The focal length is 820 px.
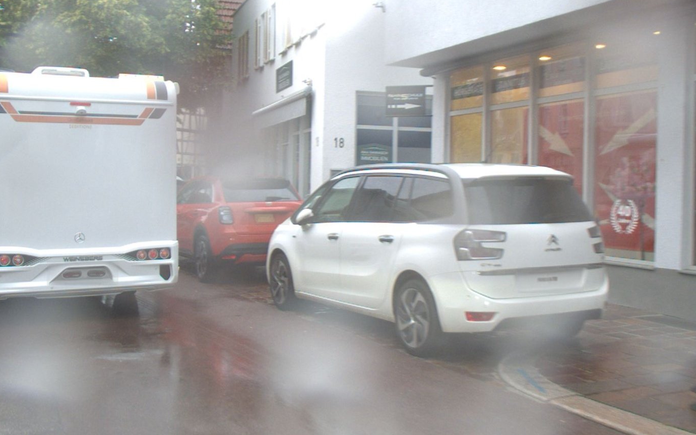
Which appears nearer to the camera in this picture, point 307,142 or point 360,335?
point 360,335

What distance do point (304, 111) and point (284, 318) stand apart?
32.6 ft

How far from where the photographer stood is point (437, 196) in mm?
7255

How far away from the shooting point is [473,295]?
22.3 ft

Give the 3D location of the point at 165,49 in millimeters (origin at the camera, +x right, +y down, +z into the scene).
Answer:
(-4682, -4115, 20810)

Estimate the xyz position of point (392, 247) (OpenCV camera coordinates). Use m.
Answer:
(0.41, 0.26, 7.67)

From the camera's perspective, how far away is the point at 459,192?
274 inches

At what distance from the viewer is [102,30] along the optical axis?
20.4m

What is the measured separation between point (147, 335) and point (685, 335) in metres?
5.50

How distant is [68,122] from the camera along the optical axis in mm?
8565

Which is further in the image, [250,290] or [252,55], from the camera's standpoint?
[252,55]

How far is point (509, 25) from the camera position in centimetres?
1046

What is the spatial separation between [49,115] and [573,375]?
5681 mm

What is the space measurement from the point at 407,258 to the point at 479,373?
1193mm

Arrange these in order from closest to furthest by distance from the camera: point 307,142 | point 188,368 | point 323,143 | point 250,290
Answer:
point 188,368, point 250,290, point 323,143, point 307,142

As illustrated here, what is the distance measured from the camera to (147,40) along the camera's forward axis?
64.7 ft

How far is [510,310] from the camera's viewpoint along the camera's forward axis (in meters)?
6.74

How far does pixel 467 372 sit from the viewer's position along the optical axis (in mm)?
6687

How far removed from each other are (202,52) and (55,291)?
1478cm

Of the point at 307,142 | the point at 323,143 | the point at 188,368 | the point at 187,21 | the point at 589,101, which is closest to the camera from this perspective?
the point at 188,368

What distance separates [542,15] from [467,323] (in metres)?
4.51

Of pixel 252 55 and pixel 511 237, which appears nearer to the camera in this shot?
pixel 511 237

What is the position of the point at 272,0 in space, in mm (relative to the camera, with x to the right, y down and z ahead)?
(-2084, -5735, 22465)
